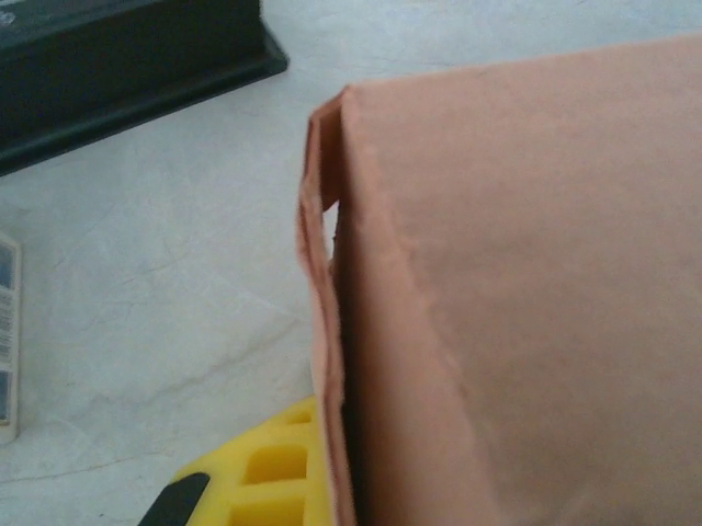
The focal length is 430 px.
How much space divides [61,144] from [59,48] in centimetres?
3.6

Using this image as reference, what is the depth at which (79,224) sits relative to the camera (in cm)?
14.1

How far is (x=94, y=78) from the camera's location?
0.132 metres

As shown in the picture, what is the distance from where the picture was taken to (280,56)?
16.7cm

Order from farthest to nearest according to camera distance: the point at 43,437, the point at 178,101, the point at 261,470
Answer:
the point at 178,101, the point at 43,437, the point at 261,470

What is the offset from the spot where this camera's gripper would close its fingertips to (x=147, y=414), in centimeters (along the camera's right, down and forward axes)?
(-5.7, 0.8, 3.0)

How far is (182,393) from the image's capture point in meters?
0.126

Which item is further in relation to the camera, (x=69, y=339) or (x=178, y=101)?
(x=178, y=101)

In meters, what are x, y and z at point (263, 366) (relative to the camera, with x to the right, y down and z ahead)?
(-0.025, 0.031, 0.131)

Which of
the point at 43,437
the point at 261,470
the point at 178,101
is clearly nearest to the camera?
the point at 261,470

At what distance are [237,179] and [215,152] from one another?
1.4 centimetres

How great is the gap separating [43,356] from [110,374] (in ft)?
0.067

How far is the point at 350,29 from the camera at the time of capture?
182 mm

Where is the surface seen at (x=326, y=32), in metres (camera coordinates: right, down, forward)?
(-0.008, -0.097, 0.180)

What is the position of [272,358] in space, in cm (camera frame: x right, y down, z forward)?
(-2.2, 2.9, 13.2)

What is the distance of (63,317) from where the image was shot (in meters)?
0.130

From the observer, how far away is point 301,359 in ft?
0.433

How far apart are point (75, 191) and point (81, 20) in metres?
0.053

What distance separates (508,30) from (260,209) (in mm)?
140

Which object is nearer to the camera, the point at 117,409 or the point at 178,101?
the point at 117,409

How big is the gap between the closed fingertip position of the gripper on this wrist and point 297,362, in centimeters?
4.2

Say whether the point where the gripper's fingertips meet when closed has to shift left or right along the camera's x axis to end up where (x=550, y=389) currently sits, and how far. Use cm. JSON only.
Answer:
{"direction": "right", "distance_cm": 2.1}

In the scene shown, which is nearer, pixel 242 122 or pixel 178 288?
pixel 178 288

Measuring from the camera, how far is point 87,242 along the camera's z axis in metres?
0.139

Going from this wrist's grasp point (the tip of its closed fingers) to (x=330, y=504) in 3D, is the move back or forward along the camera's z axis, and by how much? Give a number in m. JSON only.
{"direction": "back", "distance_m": 0.037}

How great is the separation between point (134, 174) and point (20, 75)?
0.133 feet

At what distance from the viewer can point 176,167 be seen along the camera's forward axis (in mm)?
151
